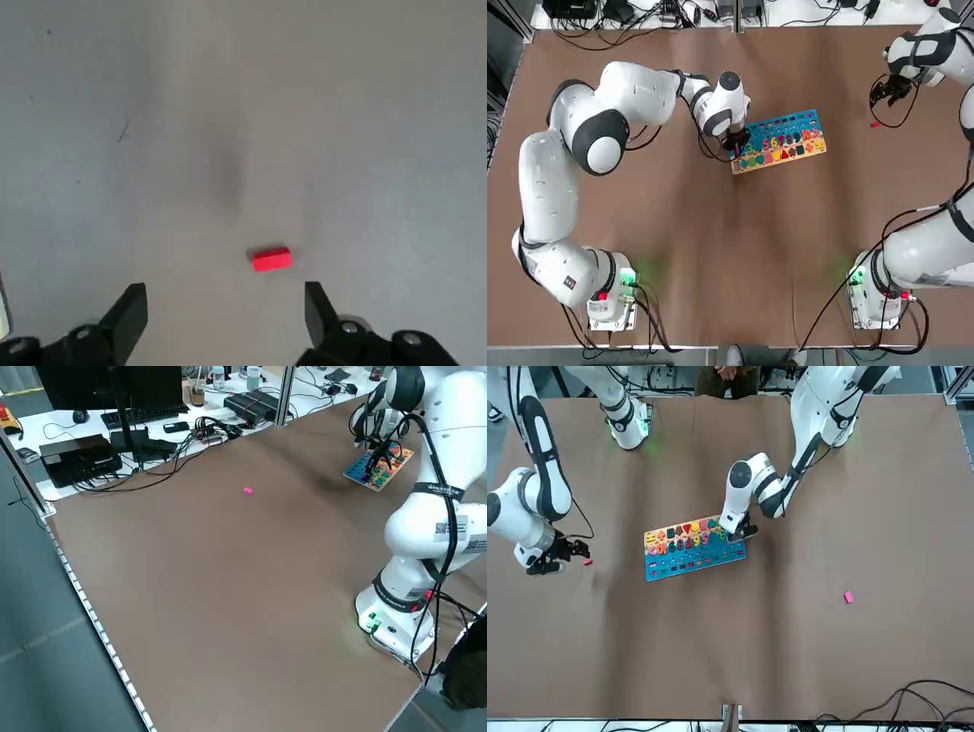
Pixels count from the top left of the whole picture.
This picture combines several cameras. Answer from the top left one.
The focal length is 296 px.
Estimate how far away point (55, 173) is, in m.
0.254
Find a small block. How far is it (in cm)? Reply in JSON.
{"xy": [273, 260], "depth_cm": 24.2}
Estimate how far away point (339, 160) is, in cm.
23.2
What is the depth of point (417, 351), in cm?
8.6
